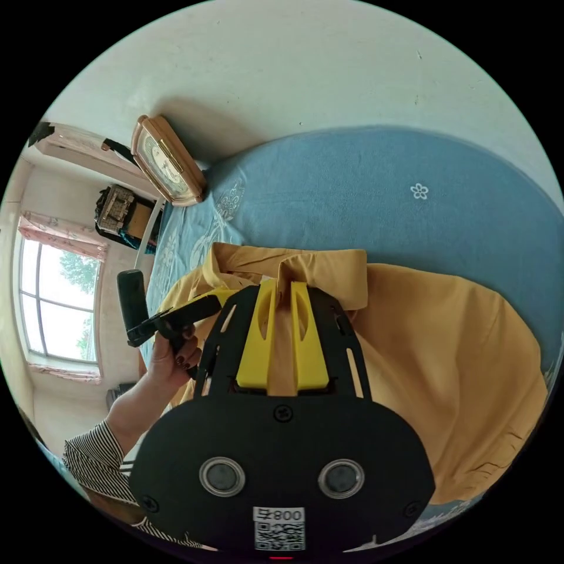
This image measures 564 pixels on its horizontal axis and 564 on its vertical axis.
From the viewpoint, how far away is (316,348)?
7.2cm

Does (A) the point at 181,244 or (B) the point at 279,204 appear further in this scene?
(A) the point at 181,244

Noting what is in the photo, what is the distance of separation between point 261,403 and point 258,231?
0.28 metres

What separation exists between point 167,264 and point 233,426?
0.72 metres

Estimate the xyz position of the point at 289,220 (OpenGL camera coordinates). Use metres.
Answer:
(0.009, 0.106, -0.251)

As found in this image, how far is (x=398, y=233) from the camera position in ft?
0.52

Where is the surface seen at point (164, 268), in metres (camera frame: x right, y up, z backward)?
(-0.516, 0.076, -0.593)

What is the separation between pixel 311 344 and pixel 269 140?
19.32 inches

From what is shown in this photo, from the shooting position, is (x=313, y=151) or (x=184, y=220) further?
(x=184, y=220)

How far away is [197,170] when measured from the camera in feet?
1.34

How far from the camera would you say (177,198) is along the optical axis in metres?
0.58

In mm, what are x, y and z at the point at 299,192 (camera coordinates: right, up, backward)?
(25, 157, -250)

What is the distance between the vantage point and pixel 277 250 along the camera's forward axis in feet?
0.80

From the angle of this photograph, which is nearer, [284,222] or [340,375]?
[340,375]

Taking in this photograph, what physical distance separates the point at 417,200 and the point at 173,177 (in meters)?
0.76

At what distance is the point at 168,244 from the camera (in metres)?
0.61

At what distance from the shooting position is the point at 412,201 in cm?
15.0

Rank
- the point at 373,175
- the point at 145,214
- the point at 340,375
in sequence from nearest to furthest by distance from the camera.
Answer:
the point at 340,375 < the point at 373,175 < the point at 145,214

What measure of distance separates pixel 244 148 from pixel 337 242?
1.480 ft

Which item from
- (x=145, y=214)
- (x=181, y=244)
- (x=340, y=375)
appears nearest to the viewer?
(x=340, y=375)

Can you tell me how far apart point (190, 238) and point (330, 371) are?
1.825 ft

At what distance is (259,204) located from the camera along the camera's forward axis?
30.1 cm

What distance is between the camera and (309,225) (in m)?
0.23
